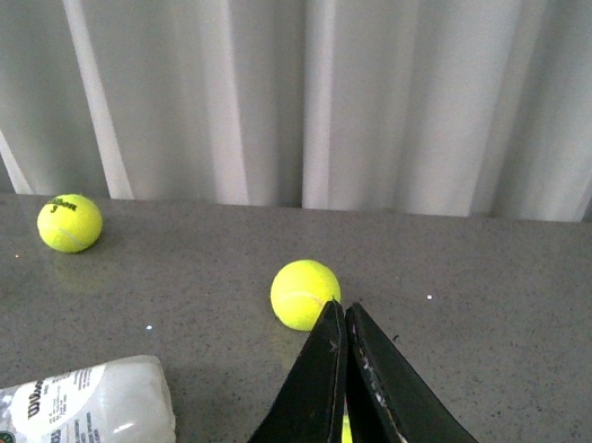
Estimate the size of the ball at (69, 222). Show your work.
Real span ≈ 6.7 cm
Edge pixels: (69, 194), (69, 251)
Span in the image = 251 − 194 = 57 px
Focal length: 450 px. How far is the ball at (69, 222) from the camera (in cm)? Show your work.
Distance = focal length × real span / span in the image = 450 × 6.7 / 57 = 52.9 cm
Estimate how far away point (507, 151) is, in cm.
59.8
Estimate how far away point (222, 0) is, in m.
0.473
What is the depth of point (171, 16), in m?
0.518
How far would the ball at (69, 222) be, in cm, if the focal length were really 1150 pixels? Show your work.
Distance = focal length × real span / span in the image = 1150 × 6.7 / 57 = 135.2 cm
